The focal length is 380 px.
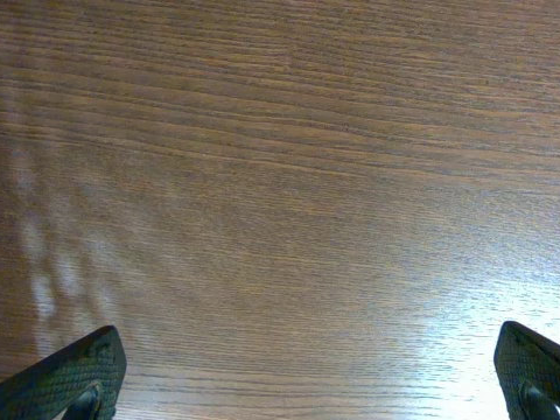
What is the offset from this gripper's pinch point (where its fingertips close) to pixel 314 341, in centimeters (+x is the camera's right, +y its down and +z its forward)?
(1.5, 4.9, 14.2)

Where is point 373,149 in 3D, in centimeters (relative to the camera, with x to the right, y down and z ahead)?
(5.1, -3.2, 20.1)

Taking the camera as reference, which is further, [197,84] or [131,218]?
[131,218]

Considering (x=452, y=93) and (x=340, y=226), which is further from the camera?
(x=340, y=226)

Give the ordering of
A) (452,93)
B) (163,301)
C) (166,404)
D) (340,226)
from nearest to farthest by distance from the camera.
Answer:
1. (452,93)
2. (340,226)
3. (163,301)
4. (166,404)

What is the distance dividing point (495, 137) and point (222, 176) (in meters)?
0.149

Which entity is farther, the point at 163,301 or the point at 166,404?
the point at 166,404

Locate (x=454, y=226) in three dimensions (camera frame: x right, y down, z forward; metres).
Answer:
(0.099, 0.010, 0.207)

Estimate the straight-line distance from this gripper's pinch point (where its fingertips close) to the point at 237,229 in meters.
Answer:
0.133

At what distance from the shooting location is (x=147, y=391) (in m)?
0.261

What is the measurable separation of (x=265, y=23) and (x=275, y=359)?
0.197 metres

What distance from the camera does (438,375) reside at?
23.4 cm

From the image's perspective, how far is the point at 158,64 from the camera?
0.203 metres

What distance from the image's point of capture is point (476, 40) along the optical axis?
18.0cm

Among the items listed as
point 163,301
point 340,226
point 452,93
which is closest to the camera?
point 452,93

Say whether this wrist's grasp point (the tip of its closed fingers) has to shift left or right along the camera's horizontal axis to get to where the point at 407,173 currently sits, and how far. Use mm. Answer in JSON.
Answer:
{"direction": "right", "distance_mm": 63}

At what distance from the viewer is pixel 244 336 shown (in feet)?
0.792

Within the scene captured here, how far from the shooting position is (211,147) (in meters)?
0.212

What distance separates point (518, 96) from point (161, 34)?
7.35 inches

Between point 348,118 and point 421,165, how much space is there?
4.7 centimetres

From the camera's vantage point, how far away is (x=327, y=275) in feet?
0.734

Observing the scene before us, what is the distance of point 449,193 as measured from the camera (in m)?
0.202

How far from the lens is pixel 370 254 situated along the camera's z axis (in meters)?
0.217

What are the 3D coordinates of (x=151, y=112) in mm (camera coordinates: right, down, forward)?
(-69, -52, 210)

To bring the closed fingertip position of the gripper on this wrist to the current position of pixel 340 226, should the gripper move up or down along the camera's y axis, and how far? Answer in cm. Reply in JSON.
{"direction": "up", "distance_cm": 2.4}

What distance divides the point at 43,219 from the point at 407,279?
0.716ft

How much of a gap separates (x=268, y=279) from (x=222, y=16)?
145mm
